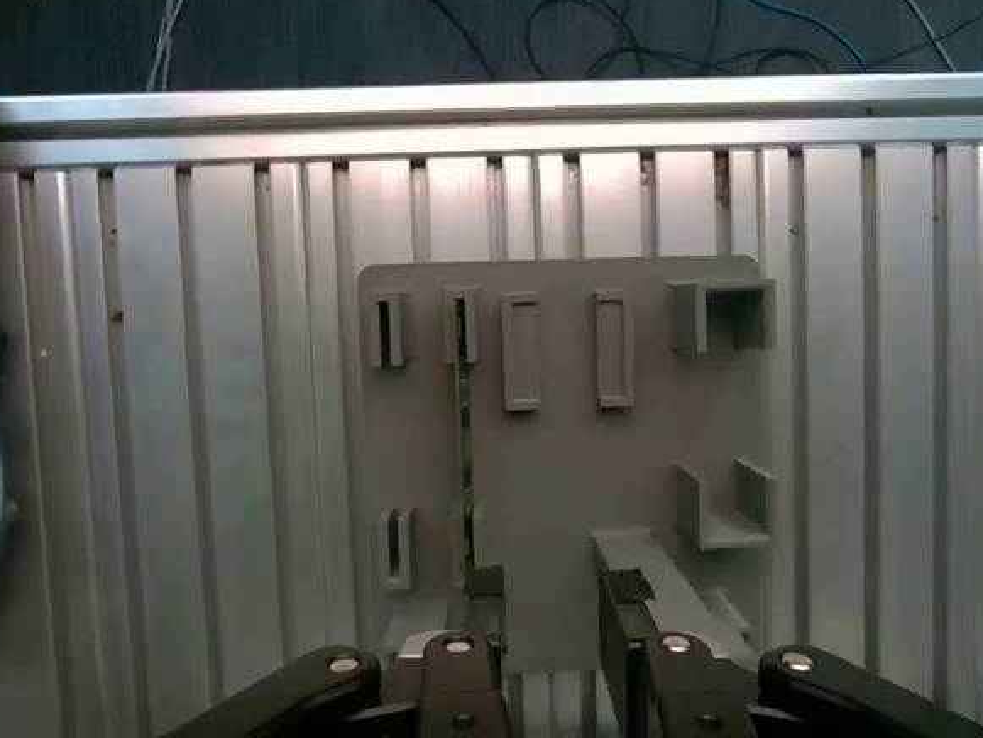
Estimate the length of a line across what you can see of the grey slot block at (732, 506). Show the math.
Physical size ≈ 4.4 cm
Opposite edges: (677, 506), (770, 506)
Apparent size = 770 - 677 = 93 px
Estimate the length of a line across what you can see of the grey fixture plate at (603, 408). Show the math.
Physical size ≈ 21.8 cm
Opposite edges: (561, 260), (571, 670)
Apparent size = √((571 - 561)² + (670 - 260)²) = 410 px
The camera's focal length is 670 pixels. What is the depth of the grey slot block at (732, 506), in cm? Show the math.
Depth = focal length · physical size / apparent size = 670 · 4.4 / 93 = 31.7 cm
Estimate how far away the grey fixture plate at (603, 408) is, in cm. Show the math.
Depth = focal length · physical size / apparent size = 670 · 21.8 / 410 = 35.6 cm
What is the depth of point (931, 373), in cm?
36.2
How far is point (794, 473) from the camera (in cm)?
36.2
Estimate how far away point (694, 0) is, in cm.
116.4
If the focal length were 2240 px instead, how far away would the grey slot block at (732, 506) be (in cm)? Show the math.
Depth = focal length · physical size / apparent size = 2240 · 4.4 / 93 = 106.0 cm
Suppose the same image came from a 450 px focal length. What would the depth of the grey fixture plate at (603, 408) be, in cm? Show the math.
Depth = focal length · physical size / apparent size = 450 · 21.8 / 410 = 23.9 cm
